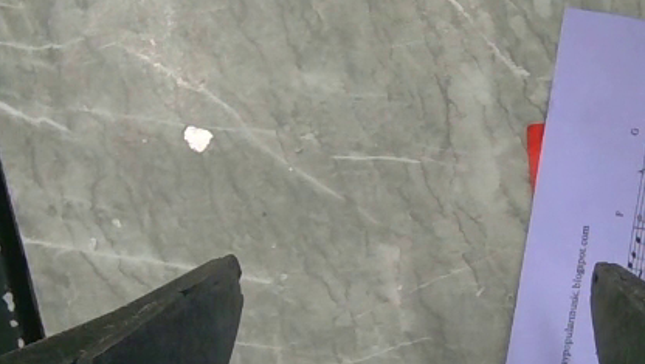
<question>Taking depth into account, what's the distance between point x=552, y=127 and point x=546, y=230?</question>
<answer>I'd say 3.7cm.</answer>
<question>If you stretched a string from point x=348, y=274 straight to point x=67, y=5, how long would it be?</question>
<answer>About 14.1cm apart.</answer>
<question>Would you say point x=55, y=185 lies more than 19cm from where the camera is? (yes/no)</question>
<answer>Yes.</answer>
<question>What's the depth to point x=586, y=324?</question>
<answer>It's roughly 23.0cm from the lens.</answer>
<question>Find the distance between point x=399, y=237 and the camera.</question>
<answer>I'd say 24.4cm.</answer>
